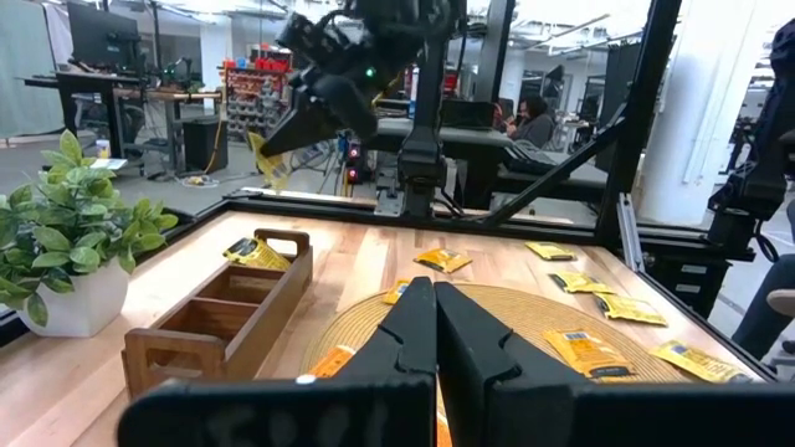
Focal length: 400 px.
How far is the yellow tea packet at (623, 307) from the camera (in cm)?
52.0
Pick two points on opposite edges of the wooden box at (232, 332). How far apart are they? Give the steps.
True span ≈ 10.1 cm
Edges: (197, 288), (259, 366)
Span in the image = √((259 − 197)² + (366 − 288)²) = 100 px
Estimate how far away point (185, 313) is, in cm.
37.7
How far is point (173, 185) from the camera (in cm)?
334.2
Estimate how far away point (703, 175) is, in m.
3.062
